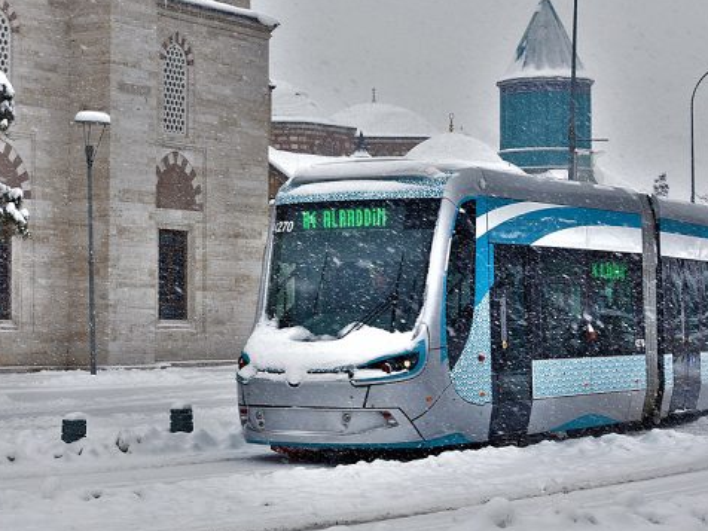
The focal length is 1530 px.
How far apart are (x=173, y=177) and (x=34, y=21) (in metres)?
5.93

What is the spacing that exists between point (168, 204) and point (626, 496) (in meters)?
30.7

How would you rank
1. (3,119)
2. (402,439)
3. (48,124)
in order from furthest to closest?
(48,124), (3,119), (402,439)

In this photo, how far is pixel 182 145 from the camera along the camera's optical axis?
41000 mm

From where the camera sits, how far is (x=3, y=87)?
24.8 metres

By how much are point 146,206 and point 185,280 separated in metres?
3.36

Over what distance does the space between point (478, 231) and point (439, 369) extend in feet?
5.15

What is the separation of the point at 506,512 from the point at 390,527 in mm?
790

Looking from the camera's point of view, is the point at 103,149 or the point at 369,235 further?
the point at 103,149

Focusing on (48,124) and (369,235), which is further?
(48,124)

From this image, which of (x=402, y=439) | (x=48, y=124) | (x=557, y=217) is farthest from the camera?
(x=48, y=124)

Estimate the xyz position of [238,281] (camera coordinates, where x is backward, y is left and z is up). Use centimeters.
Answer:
(-4244, 319, -45)

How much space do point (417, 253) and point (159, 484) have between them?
3.61 m

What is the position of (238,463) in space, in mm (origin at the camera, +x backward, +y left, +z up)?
(-14369, 1080, -1854)

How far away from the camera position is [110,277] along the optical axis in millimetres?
37072

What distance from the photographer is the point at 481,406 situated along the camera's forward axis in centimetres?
1433

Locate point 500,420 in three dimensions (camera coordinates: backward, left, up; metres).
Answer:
(-14.70, -1.40, -1.48)

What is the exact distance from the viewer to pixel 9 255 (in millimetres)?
36265

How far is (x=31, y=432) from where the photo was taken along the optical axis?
15652 mm

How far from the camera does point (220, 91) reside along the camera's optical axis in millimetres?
42405

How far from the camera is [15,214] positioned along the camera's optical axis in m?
26.0

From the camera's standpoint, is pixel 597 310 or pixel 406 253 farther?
pixel 597 310

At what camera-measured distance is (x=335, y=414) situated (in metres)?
13.5
